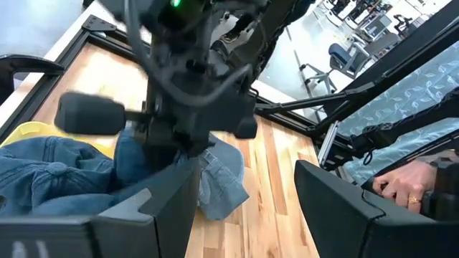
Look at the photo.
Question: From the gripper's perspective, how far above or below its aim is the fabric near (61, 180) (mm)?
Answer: down: 75 millimeters

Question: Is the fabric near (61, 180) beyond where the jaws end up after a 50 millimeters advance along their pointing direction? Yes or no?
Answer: yes

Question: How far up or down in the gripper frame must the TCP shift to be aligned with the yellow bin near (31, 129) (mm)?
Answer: down: 49 millimeters

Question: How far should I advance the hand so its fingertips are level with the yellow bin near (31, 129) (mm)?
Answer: about 197 millimeters

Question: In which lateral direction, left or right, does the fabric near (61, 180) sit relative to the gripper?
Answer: left

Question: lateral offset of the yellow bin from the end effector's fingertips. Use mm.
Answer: left: 283 millimeters

